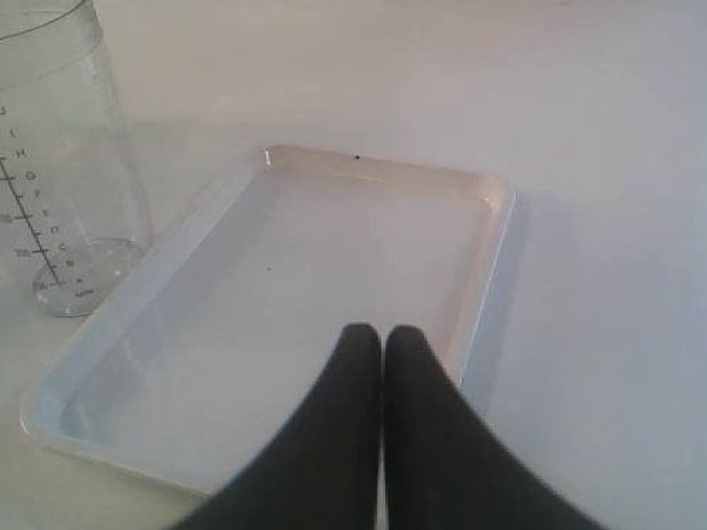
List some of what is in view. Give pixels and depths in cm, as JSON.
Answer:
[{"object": "measuring cup", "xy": [34, 139], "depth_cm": 28.1}, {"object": "tray", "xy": [303, 254], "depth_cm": 36.7}]

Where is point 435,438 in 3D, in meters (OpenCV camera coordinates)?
(0.010, 0.021, 0.088)

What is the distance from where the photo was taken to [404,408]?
9.1 centimetres

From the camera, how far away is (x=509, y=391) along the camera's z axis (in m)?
0.288

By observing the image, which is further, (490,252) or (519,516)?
(490,252)

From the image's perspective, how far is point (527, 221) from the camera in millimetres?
370

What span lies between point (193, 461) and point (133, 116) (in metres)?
0.299

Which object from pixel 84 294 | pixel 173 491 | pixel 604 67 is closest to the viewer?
pixel 173 491

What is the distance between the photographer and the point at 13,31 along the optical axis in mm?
296

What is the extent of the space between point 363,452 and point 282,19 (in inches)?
23.48

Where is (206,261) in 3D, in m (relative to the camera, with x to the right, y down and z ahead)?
(-0.077, -0.002, 0.369)

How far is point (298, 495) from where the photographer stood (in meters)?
0.073

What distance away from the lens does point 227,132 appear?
18.38 inches

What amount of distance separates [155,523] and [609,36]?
47.6 cm

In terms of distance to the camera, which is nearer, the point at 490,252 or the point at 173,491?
the point at 173,491

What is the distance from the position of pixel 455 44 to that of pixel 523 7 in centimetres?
9.7

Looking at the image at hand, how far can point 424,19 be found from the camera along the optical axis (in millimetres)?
596

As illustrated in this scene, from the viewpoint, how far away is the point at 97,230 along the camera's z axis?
32.4 centimetres
